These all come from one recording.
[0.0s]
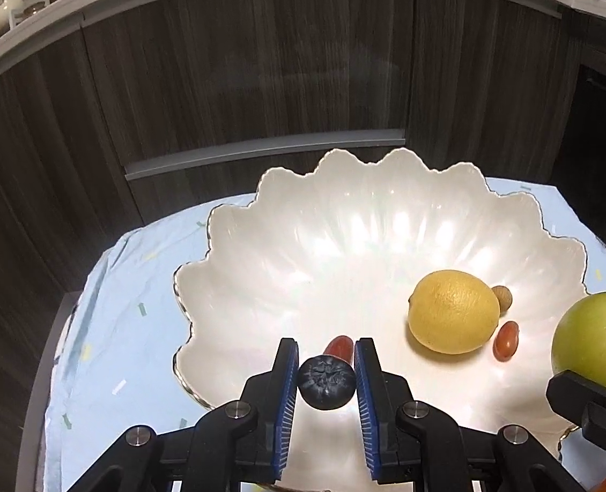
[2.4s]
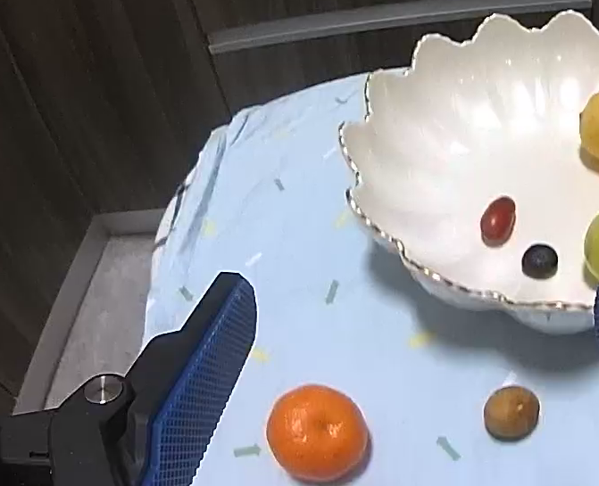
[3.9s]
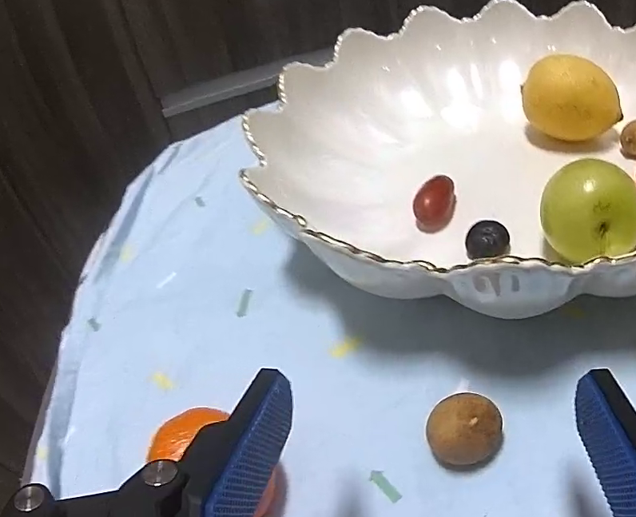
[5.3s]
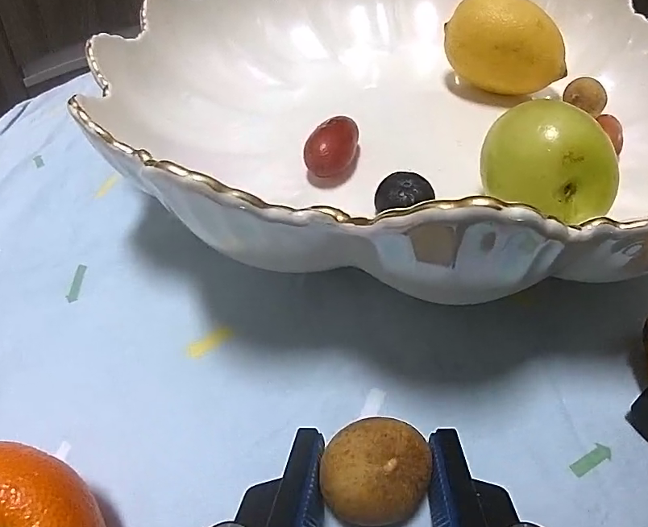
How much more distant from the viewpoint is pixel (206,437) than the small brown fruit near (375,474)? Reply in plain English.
I'd say 0.031 m.

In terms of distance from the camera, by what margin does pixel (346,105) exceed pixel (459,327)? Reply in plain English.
Pixel (346,105) sits 0.091 m further back.

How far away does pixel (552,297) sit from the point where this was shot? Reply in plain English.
0.152 m.

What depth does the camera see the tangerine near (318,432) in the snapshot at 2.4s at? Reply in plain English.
It's roughly 0.240 m from the lens.

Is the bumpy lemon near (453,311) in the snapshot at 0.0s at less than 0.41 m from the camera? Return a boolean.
True

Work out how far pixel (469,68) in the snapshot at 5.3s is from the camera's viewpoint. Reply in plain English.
Maybe 0.219 m.

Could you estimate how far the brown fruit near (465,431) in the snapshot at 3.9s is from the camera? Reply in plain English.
I'd estimate 0.150 m.

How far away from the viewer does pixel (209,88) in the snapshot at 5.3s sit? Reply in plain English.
Around 0.225 m.

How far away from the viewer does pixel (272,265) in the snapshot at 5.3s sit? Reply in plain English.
It's about 0.130 m away.

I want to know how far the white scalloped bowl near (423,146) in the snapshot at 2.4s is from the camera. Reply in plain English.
Roughly 0.375 m from the viewpoint.

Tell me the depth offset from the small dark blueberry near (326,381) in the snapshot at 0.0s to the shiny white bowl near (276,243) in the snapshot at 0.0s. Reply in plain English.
The shiny white bowl near (276,243) in the snapshot at 0.0s is farther by 0.151 m.

